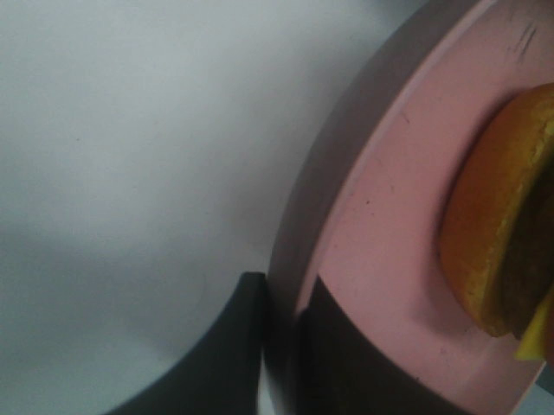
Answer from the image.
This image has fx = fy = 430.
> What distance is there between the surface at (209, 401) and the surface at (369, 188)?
about 7.3 centimetres
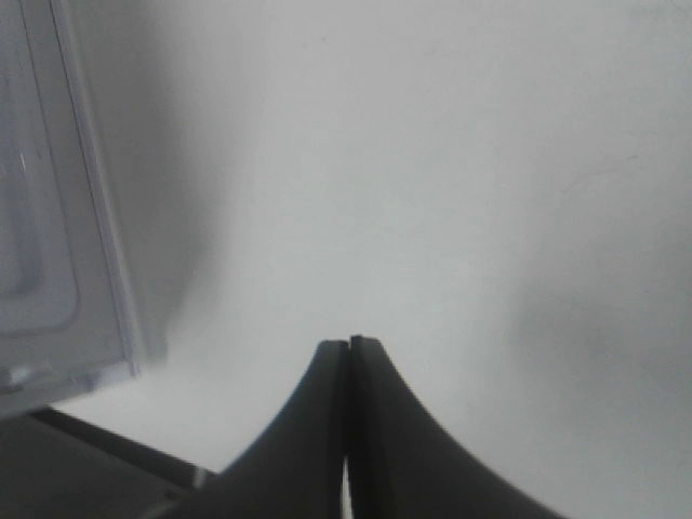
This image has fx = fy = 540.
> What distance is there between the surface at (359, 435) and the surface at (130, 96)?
about 25.7 centimetres
